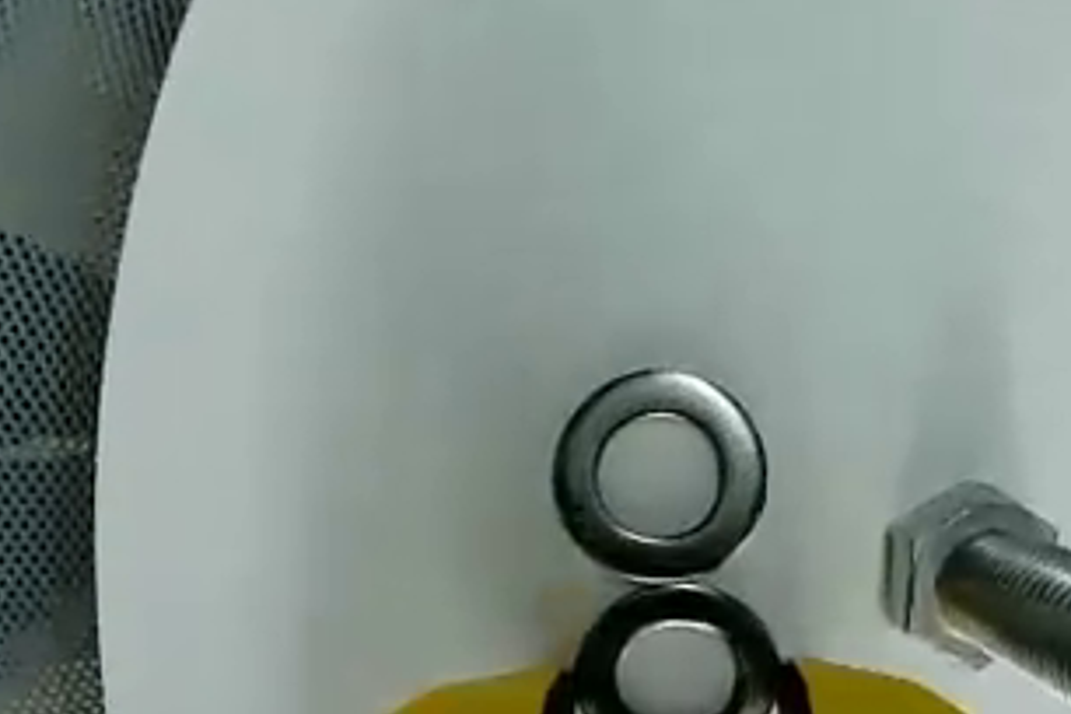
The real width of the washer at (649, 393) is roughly 4cm.
